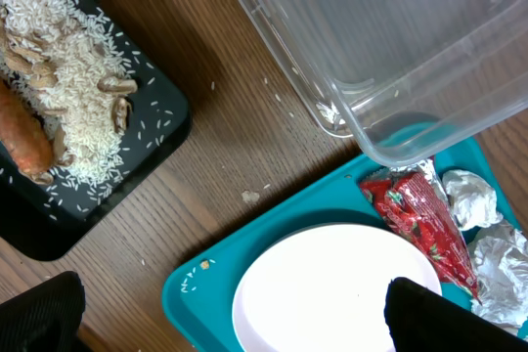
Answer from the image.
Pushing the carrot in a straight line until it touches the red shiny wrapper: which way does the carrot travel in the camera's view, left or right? right
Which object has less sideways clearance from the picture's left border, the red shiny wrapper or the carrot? the carrot
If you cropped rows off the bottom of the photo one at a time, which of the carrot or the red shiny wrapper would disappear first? the red shiny wrapper
